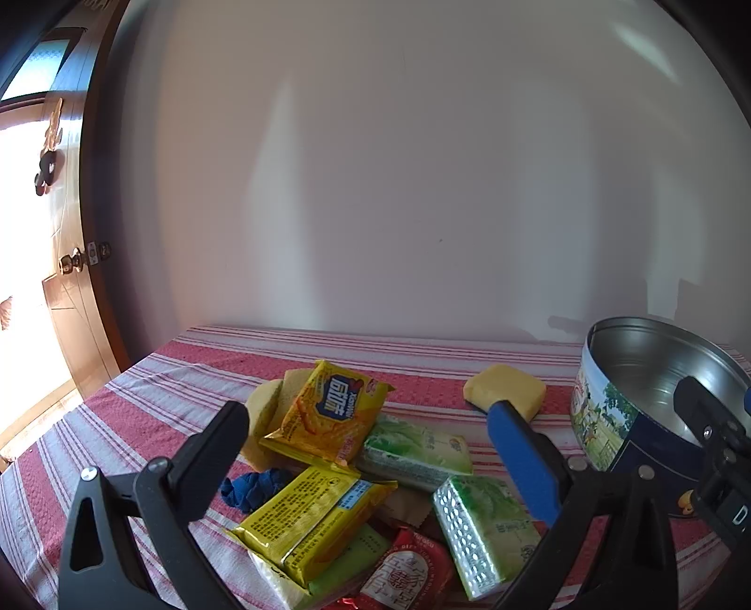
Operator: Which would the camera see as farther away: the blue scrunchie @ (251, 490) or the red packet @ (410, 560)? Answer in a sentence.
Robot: That would be the blue scrunchie.
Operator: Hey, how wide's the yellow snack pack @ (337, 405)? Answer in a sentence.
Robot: It measures about 1.8 in.
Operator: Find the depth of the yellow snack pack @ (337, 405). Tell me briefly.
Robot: Depth: 6.6 in.
